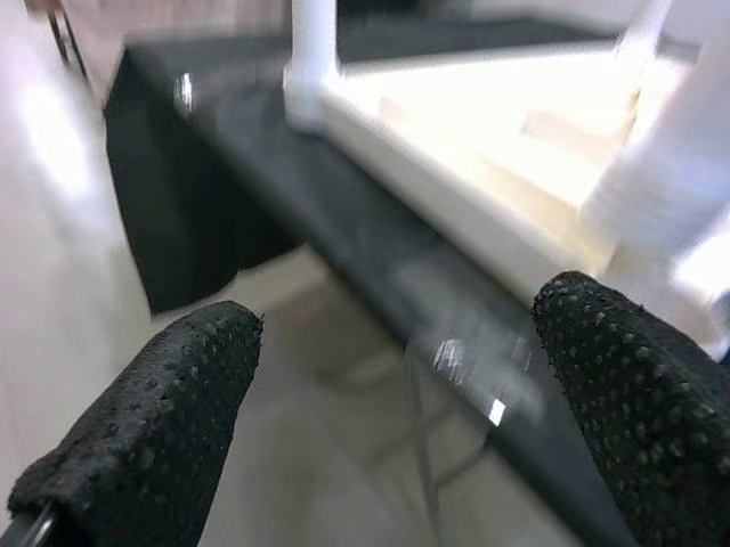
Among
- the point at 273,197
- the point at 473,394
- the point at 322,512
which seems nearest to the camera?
the point at 473,394

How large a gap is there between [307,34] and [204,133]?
139mm

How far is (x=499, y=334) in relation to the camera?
0.786 ft

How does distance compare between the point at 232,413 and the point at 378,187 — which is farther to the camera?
the point at 378,187

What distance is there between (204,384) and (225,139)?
39.6 centimetres

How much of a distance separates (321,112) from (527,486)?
361 millimetres

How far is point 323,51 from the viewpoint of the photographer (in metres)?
0.427

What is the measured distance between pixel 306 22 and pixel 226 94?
13.6 cm

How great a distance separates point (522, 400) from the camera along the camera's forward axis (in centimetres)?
20.7

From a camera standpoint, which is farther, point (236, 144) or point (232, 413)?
point (236, 144)

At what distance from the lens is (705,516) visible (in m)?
0.058

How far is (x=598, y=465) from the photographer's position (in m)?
0.080

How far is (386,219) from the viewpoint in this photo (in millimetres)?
318

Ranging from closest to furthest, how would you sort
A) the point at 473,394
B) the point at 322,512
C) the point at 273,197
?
1. the point at 473,394
2. the point at 273,197
3. the point at 322,512

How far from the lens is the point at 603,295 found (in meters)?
0.088

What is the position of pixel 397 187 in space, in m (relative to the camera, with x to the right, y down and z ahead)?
(0.021, -0.067, 0.365)

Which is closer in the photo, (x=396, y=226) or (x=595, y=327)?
(x=595, y=327)

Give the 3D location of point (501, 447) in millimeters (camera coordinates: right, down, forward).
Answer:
(58, 77, 205)

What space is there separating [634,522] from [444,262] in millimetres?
219

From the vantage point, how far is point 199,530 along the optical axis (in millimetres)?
71

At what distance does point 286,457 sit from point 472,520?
350 millimetres

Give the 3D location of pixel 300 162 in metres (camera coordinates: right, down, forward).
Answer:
(-0.057, -0.091, 0.384)

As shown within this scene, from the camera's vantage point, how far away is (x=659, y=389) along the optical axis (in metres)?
0.065
